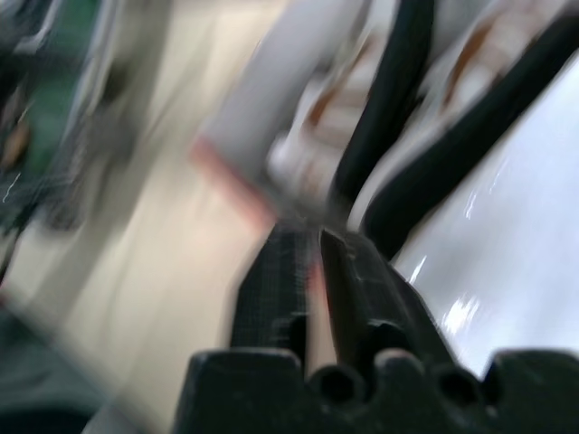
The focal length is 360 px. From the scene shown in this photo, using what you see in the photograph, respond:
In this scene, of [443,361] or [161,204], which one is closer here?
[443,361]

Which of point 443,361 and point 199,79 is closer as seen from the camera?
point 443,361

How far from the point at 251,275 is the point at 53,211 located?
316 mm

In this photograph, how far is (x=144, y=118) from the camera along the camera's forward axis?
1.264ft

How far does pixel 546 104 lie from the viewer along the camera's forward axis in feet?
0.520

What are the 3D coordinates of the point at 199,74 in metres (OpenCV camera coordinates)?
(-0.088, -0.144, 0.362)

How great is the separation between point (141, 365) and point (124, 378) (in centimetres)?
2.2

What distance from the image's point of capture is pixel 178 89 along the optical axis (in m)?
0.372

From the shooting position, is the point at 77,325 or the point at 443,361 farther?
the point at 77,325

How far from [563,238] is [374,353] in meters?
0.148

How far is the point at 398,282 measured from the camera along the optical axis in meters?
0.074

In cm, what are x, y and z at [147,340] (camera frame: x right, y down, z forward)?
(-11.4, 10.3, 29.5)

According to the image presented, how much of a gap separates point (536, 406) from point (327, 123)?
180 mm

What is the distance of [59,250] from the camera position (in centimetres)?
39.2

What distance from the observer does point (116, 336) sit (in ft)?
1.030

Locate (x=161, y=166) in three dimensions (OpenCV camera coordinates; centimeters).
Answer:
(-12.2, -4.8, 34.9)

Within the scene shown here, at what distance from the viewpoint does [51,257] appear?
1.300 feet

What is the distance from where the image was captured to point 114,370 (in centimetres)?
30.4

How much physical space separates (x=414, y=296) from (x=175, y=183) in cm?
29.3

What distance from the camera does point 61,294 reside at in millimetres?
369

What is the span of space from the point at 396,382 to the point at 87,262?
1.247 ft
